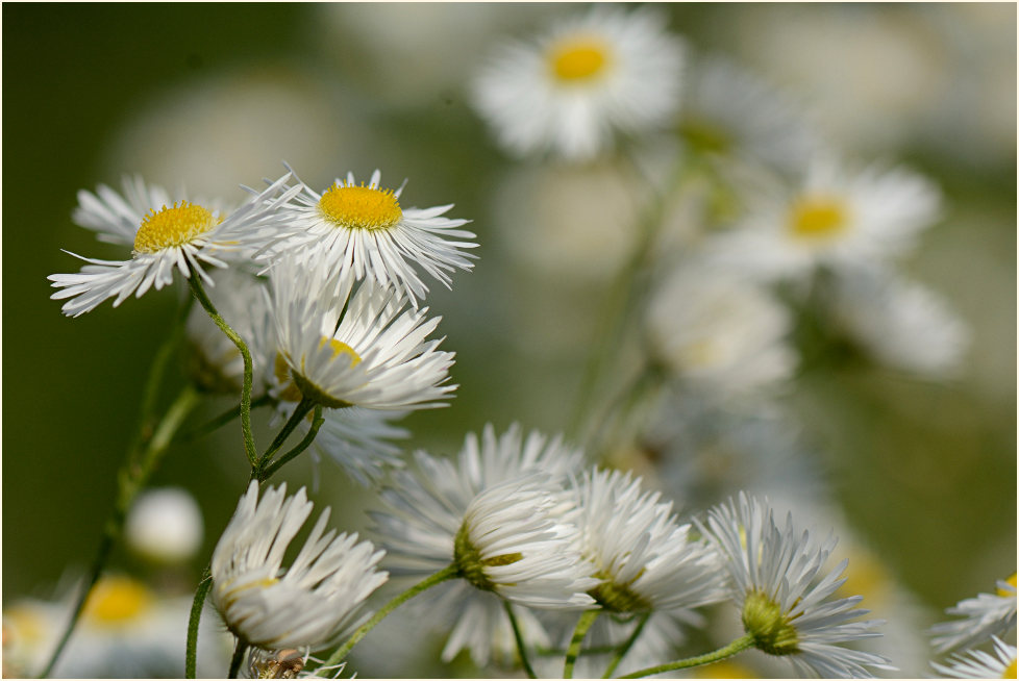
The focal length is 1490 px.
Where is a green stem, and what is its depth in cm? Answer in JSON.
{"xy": [244, 355], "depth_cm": 10.9}
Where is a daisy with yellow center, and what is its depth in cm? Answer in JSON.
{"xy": [163, 241], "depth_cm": 11.8}
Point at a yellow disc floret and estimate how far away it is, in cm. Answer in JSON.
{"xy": [361, 207], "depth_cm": 12.1}
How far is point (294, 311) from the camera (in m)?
0.111
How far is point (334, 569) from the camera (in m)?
0.109
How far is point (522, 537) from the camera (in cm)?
11.5
